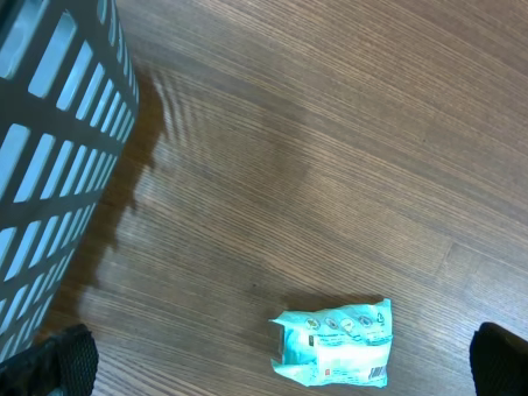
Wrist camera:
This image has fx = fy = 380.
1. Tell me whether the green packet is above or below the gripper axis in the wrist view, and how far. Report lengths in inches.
6.7 down
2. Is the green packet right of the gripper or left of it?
right
